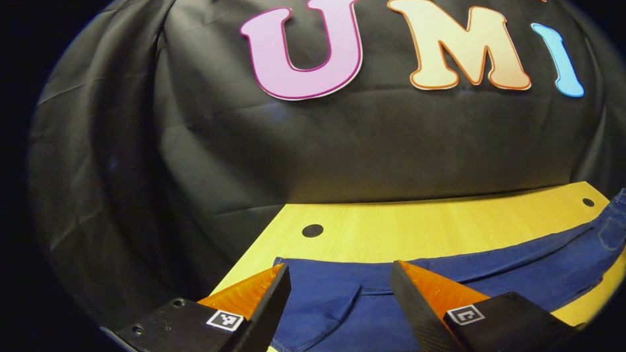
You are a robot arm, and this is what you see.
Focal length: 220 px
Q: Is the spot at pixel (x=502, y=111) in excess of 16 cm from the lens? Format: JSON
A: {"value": true}
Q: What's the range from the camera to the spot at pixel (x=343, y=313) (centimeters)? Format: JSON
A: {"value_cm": 25}
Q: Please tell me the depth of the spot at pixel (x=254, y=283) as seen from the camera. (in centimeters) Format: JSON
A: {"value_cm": 11}
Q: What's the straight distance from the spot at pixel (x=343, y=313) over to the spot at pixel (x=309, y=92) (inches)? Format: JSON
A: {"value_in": 19}
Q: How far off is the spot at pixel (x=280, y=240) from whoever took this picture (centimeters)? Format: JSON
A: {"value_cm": 48}
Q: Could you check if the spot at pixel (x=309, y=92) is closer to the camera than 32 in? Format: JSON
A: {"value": true}
